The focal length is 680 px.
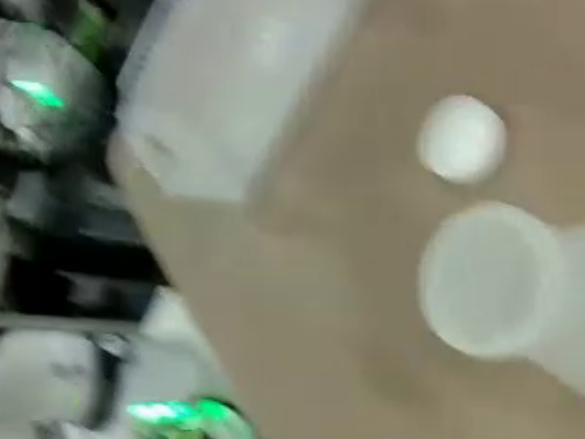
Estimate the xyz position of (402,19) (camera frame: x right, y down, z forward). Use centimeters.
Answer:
(8.2, -15.6, 50.5)

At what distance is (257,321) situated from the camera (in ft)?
1.855

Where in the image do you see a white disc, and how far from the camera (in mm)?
(462, 137), 423 mm

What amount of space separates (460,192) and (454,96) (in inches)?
2.75

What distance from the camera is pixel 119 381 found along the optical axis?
0.787 metres

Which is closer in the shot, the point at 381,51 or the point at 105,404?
the point at 381,51

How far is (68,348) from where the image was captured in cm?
76.9

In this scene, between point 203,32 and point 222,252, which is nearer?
point 222,252

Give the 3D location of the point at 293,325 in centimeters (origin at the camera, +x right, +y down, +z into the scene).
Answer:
(0.0, 8.3, 52.8)

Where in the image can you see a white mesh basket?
[259, 30]

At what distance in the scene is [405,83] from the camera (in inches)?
19.10

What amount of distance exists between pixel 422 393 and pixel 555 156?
171 millimetres

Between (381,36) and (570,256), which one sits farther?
(381,36)

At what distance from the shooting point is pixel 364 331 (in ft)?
1.532

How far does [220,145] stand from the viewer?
58.2cm

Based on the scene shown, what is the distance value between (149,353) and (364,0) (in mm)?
504

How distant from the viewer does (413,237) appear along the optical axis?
0.449 metres

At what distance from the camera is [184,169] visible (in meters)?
0.589

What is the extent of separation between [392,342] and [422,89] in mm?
180
